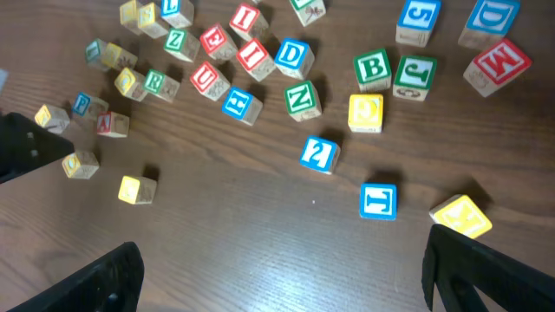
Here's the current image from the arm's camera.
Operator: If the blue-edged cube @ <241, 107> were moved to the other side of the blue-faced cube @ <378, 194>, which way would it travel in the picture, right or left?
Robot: right
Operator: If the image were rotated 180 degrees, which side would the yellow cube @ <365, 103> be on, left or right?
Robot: left
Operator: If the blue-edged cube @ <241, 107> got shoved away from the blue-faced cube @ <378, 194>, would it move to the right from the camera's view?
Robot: no
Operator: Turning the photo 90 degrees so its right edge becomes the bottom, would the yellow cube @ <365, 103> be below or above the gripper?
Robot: below
